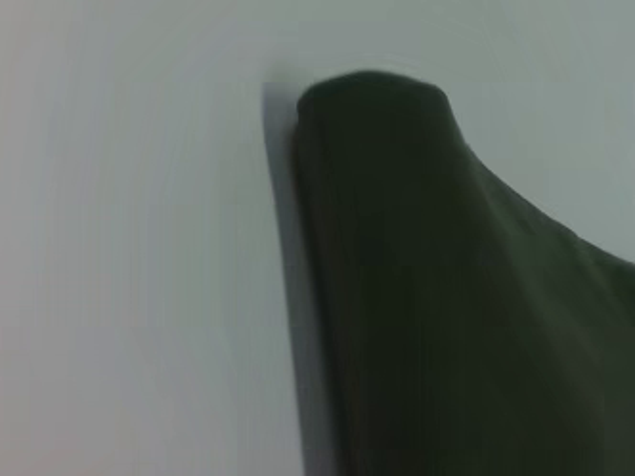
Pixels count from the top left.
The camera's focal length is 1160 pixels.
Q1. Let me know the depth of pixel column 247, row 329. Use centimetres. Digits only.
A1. 26.2

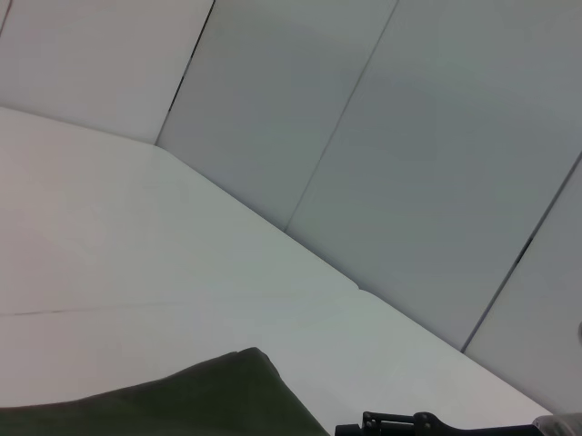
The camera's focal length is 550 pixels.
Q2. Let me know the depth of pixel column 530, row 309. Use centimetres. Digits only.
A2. 80.9

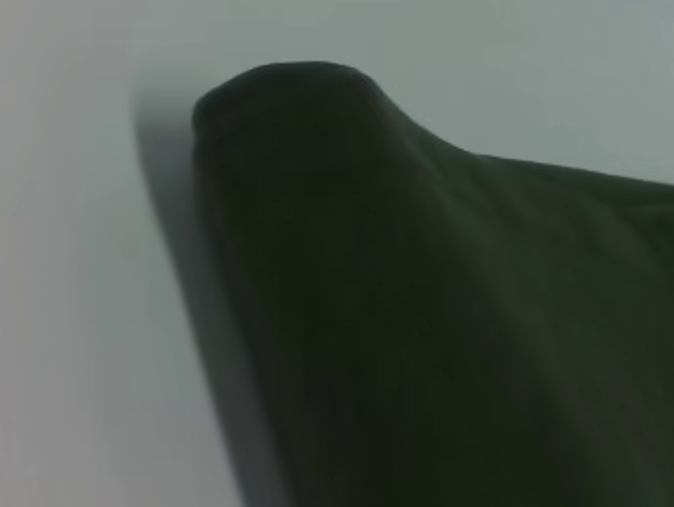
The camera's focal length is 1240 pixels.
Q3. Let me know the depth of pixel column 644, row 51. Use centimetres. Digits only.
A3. 42.5

